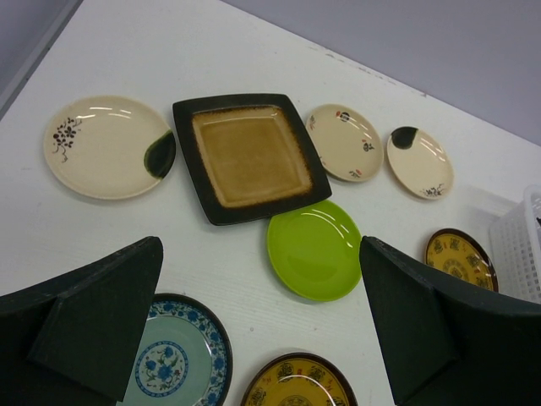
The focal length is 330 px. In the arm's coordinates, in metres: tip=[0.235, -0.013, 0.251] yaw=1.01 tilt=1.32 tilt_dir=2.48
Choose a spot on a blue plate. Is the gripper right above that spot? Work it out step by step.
Blue plate: pixel (183, 367)
Going straight down, the gripper lands at: (192, 309)
Offset right in the picture: about -0.004 m
Offset up in the picture: about -0.060 m
Picture right, in the arm's axes = (cos(yaw), sin(yaw)) = (cos(1.01), sin(1.01)) = (0.532, 0.847)
Picture up, in the arm's axes = (-sin(yaw), cos(yaw)) = (-0.847, 0.532)
Move = offset right * picture right + offset up * picture up = -0.004 * (0.532, 0.847) + (-0.060) * (-0.847, 0.532) = (0.049, -0.035) m
Target = tip + move = (0.235, -0.013) + (0.049, -0.035) = (0.284, -0.048) m
Length of the move = sqrt(0.049^2 + (-0.035)^2) = 0.060 m
Lined up (within 0.02 m)? 0.060 >= 0.02, so no
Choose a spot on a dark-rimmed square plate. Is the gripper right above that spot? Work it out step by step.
Dark-rimmed square plate: pixel (254, 162)
Going straight down, the gripper lands at: (192, 309)
Offset right in the picture: about 0.072 m
Offset up in the picture: about 0.207 m
Picture right, in the arm's axes = (cos(yaw), sin(yaw)) = (cos(1.01), sin(1.01)) = (0.532, 0.847)
Picture up, in the arm's axes = (-sin(yaw), cos(yaw)) = (-0.847, 0.532)
Move = offset right * picture right + offset up * picture up = 0.072 * (0.532, 0.847) + 0.207 * (-0.847, 0.532) = (-0.137, 0.171) m
Target = tip + move = (0.235, -0.013) + (-0.137, 0.171) = (0.098, 0.158) m
Length of the move = sqrt((-0.137)^2 + 0.171^2) = 0.219 m
Lined up (within 0.02 m)? 0.219 >= 0.02, so no
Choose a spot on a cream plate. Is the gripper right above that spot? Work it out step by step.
Cream plate: pixel (110, 147)
Going straight down, the gripper lands at: (192, 309)
Offset right in the picture: about -0.119 m
Offset up in the picture: about 0.192 m
Picture right, in the arm's axes = (cos(yaw), sin(yaw)) = (cos(1.01), sin(1.01)) = (0.532, 0.847)
Picture up, in the arm's axes = (-sin(yaw), cos(yaw)) = (-0.847, 0.532)
Move = offset right * picture right + offset up * picture up = -0.119 * (0.532, 0.847) + 0.192 * (-0.847, 0.532) = (-0.226, 0.001) m
Target = tip + move = (0.235, -0.013) + (-0.226, 0.001) = (0.009, -0.012) m
Length of the move = sqrt((-0.226)^2 + 0.001^2) = 0.226 m
Lined up (within 0.02 m)? 0.226 >= 0.02, so no
